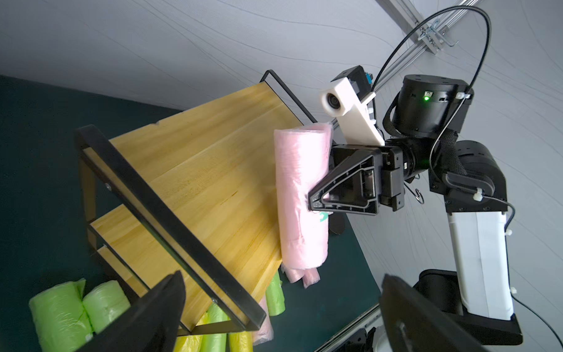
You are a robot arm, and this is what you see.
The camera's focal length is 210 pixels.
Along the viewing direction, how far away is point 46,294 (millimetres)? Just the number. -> 320
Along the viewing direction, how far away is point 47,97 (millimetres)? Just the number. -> 478
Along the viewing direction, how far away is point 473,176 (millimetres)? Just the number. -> 237
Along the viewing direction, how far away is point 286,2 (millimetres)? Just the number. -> 499
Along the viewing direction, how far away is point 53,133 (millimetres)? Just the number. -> 453
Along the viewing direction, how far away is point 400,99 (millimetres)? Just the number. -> 246
